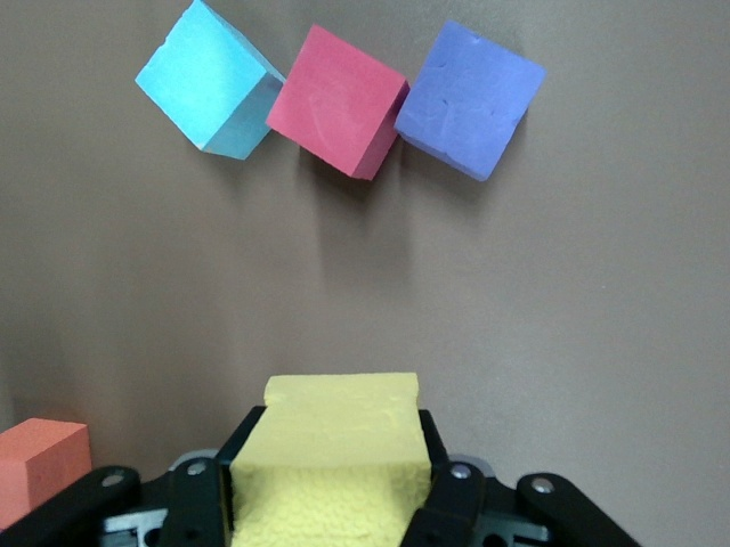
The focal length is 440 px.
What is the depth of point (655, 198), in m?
0.273
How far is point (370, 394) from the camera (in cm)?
17.1
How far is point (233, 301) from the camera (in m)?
0.338
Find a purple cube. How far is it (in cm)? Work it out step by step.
Pixel: (471, 98)
Opposite edges: (419, 76), (516, 126)
Span in pixels = sqrt((516 - 419)^2 + (126 - 76)^2) = 109 px
Actual span: about 5.7 cm
Distance = focal length * actual span / span in pixels = 440 * 5.7 / 109 = 23.0 cm
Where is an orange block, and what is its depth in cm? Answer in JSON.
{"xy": [40, 463], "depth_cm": 34.3}
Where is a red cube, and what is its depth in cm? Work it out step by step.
Pixel: (338, 101)
Opposite edges: (312, 154), (370, 55)
Span in pixels = sqrt((370 - 312)^2 + (154 - 55)^2) = 115 px
Actual span: about 6.0 cm
Distance = focal length * actual span / span in pixels = 440 * 6.0 / 115 = 23.0 cm
